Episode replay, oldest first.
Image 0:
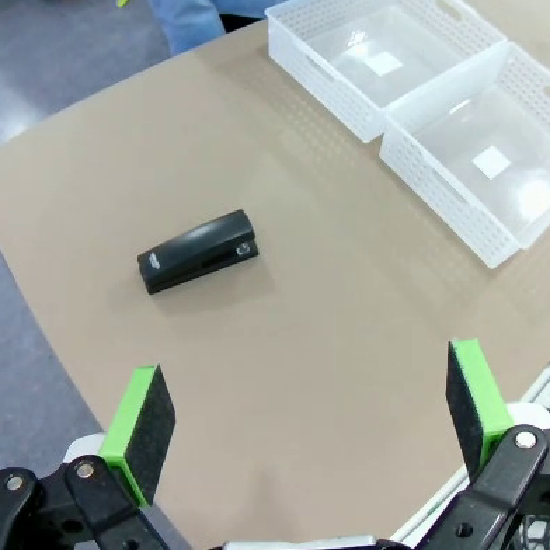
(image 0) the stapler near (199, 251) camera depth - 47.5cm.
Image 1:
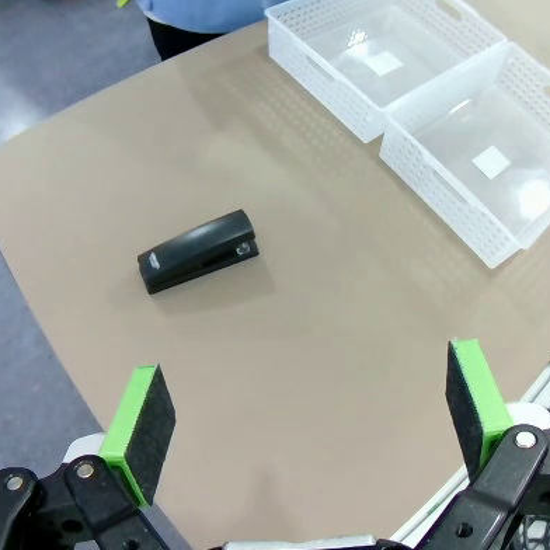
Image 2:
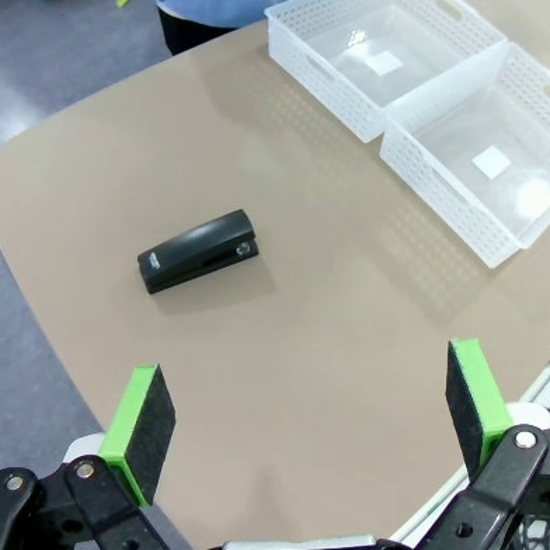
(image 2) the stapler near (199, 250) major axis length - 11.4cm.
